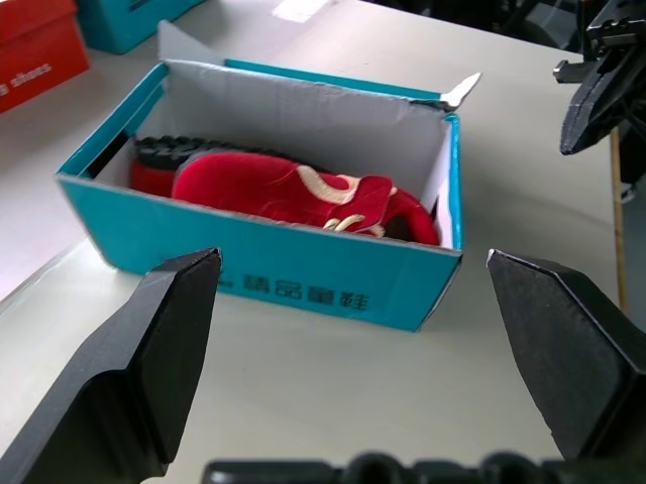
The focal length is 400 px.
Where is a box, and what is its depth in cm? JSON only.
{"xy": [339, 123], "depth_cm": 29.4}
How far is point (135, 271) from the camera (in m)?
0.267
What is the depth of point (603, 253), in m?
0.315
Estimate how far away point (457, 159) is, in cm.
23.6
